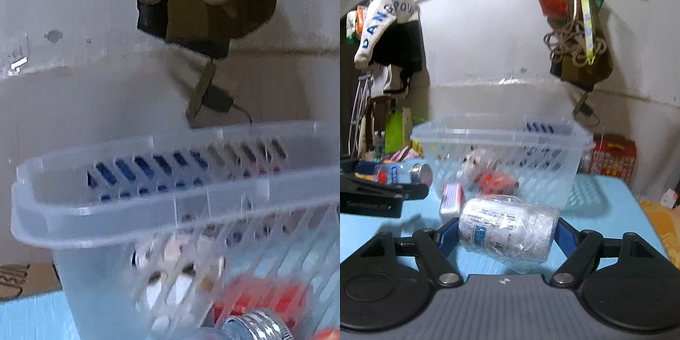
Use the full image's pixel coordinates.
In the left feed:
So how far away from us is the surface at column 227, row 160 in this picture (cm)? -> The surface at column 227, row 160 sits about 39.6 centimeters away.
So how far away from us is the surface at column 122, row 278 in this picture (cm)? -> The surface at column 122, row 278 sits about 20.3 centimeters away.
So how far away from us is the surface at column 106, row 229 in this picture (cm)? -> The surface at column 106, row 229 sits about 18.3 centimeters away.
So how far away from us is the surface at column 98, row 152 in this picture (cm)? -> The surface at column 98, row 152 sits about 35.7 centimeters away.
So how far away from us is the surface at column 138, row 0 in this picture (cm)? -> The surface at column 138, row 0 sits about 81.5 centimeters away.
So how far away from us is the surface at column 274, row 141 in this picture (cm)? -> The surface at column 274, row 141 sits about 41.0 centimeters away.
